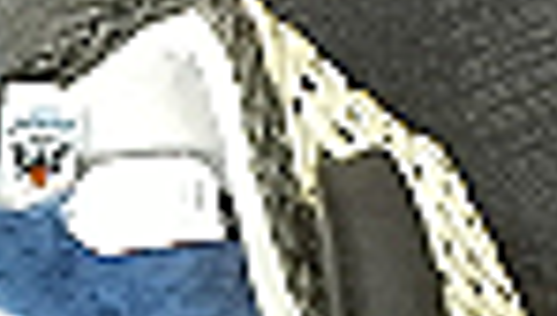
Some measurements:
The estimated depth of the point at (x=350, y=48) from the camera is 39.0 centimetres.
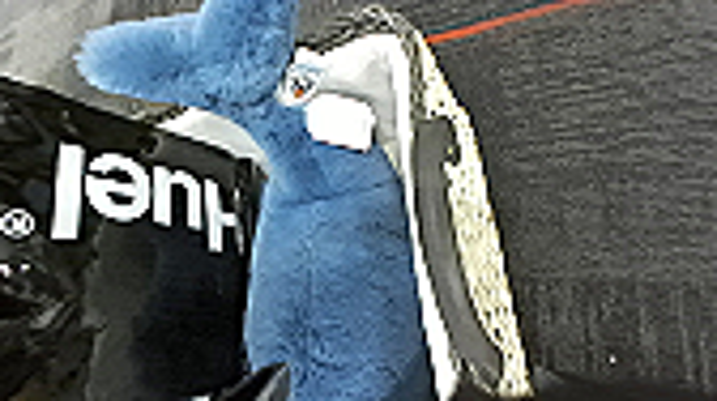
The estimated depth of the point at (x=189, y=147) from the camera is 33.5 centimetres.
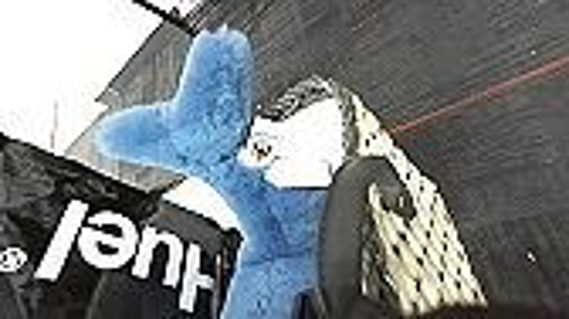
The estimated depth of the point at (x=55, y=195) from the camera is 24.8 centimetres.
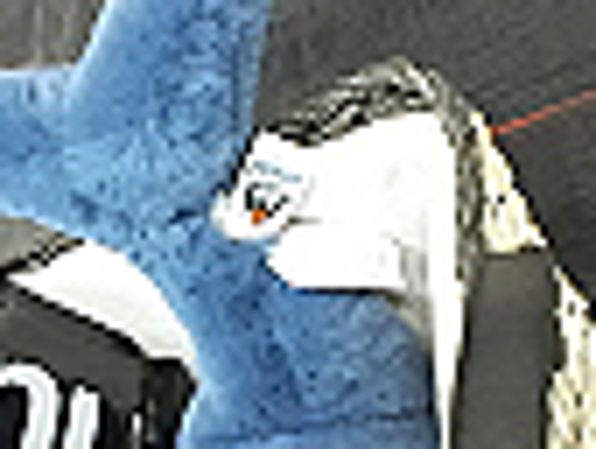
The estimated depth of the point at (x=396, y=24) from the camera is 90.4 centimetres.
